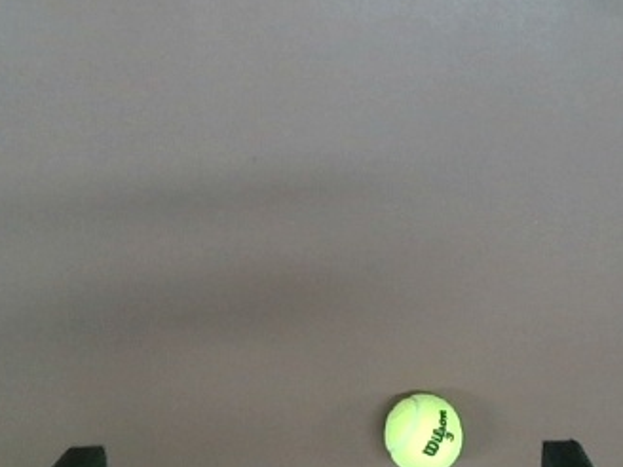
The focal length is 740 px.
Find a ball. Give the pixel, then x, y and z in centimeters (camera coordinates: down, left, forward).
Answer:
(420, 433), at (16.9, -9.3, 62.7)

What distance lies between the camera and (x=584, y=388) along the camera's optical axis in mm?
666

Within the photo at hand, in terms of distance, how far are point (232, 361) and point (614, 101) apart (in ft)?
1.345

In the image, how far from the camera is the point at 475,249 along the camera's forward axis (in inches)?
25.34

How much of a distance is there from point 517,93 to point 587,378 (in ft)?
0.885

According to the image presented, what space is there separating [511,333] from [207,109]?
33.5 cm

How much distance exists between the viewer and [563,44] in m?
0.594

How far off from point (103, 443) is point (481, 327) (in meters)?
0.369

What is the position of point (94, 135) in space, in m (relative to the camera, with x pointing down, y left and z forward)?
(-0.085, 0.187, 0.649)

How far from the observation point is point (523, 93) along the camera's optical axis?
607mm

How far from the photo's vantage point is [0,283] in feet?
2.260

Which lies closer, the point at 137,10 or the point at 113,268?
the point at 137,10

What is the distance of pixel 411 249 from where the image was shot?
649mm

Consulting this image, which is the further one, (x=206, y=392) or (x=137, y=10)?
(x=206, y=392)

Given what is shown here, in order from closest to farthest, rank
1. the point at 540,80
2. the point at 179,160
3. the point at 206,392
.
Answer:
the point at 540,80 → the point at 179,160 → the point at 206,392

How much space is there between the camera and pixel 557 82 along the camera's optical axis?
0.602 metres

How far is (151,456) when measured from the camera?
71.8cm

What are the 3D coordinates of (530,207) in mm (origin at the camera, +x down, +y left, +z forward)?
(-22, -192, 630)
